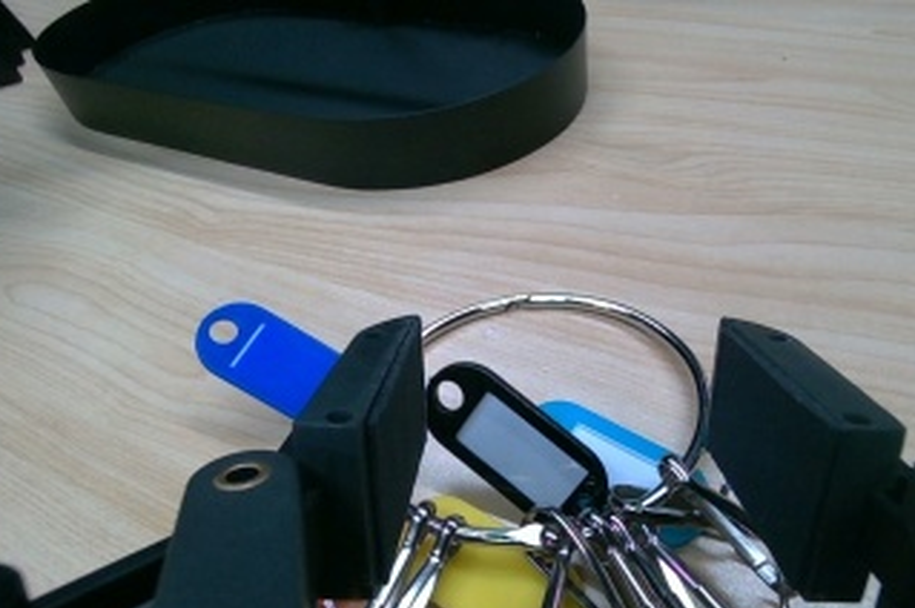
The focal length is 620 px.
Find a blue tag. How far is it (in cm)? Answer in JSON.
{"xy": [253, 351], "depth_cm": 15.6}
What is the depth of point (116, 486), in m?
0.158
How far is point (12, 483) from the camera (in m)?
0.162
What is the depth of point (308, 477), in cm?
7.2
